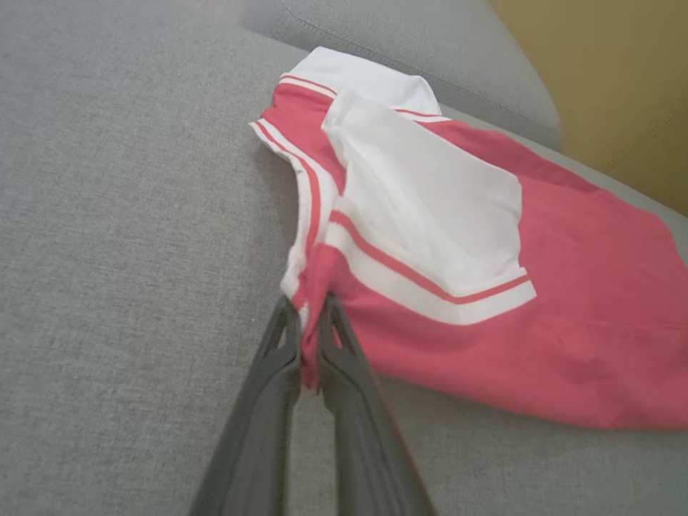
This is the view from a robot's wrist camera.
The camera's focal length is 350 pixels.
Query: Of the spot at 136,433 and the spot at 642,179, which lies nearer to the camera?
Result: the spot at 136,433
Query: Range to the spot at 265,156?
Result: approx. 0.214 m
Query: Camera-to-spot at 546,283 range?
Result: approx. 0.246 m
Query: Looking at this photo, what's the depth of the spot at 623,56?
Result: approx. 0.629 m
